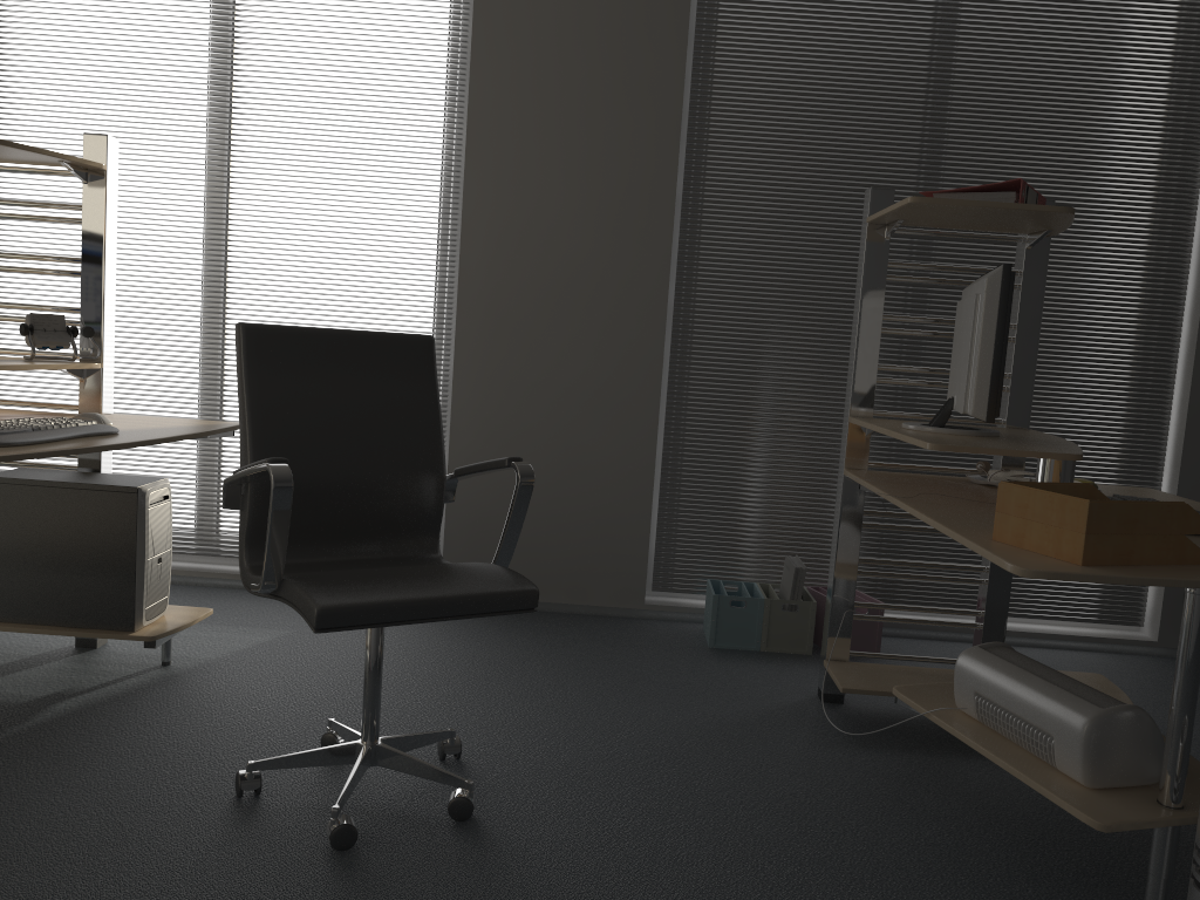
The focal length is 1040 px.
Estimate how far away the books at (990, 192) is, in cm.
283.9
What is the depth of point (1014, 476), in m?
3.004
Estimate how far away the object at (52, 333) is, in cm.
303.7
